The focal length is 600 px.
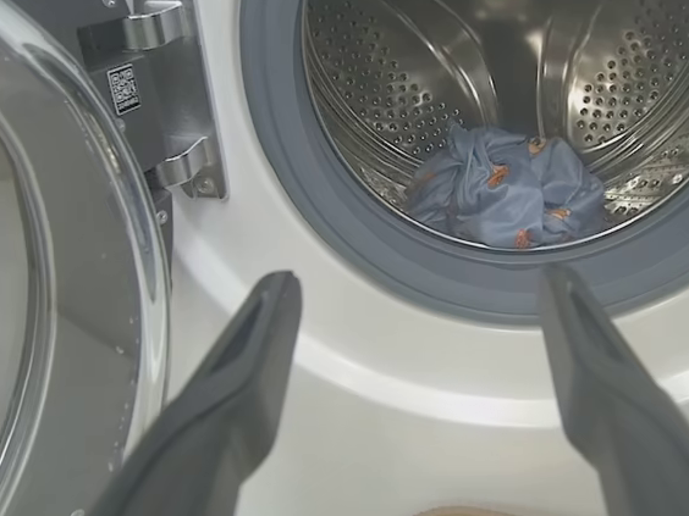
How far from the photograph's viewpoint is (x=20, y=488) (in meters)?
0.274

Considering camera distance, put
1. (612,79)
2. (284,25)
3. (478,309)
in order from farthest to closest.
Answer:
(612,79) > (478,309) > (284,25)

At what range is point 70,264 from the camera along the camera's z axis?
0.862ft

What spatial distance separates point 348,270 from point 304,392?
0.326 feet

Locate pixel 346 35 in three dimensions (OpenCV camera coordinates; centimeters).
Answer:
(0.0, -23.0, 60.4)

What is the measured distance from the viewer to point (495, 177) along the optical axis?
0.457 m

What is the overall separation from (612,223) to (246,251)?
0.866ft

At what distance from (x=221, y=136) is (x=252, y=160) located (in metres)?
0.022

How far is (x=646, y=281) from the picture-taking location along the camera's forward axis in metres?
0.362

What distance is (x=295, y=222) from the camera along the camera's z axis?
0.381m

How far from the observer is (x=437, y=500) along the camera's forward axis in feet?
1.591

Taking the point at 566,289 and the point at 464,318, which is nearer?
the point at 566,289

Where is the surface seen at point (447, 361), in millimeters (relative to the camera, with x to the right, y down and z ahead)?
(73, 73, 427)

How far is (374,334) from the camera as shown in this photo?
1.387 ft

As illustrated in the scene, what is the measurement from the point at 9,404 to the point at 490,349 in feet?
0.910

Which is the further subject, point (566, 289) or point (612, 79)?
point (612, 79)

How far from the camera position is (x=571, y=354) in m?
0.080

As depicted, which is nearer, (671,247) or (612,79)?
(671,247)

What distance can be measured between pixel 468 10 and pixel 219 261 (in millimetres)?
387

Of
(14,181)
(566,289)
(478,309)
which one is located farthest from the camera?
(478,309)

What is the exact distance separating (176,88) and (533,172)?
0.893ft

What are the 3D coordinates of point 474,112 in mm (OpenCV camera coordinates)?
(144, -161, 641)

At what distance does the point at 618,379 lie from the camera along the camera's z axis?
0.241 feet
